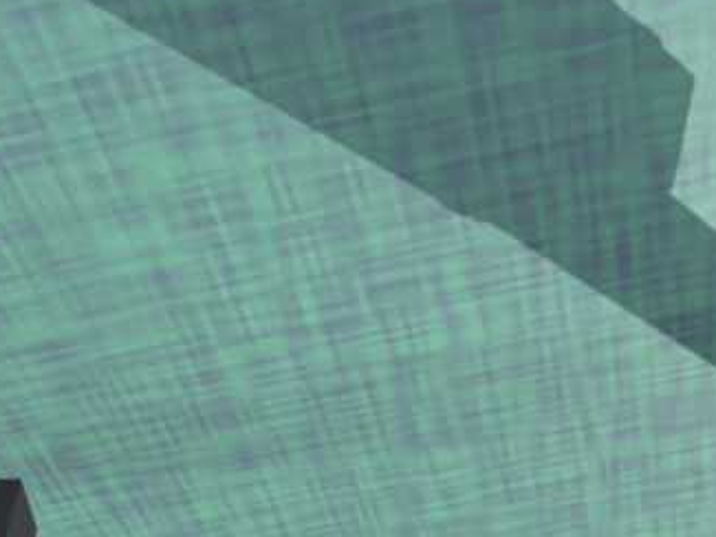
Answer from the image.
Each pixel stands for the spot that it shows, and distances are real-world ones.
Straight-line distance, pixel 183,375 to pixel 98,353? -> 1.0 cm.
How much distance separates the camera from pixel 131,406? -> 14.0 cm.
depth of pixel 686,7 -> 10.8 cm.
